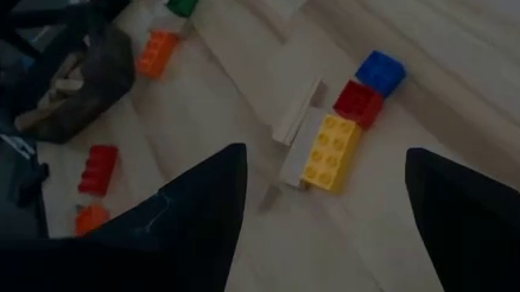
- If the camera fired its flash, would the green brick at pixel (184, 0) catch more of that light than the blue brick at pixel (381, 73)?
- no
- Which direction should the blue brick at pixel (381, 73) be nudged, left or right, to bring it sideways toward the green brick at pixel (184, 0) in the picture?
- left
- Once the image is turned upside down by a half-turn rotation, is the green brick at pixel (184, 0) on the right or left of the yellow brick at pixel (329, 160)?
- right
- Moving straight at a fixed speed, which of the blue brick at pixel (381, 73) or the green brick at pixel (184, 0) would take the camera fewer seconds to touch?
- the blue brick
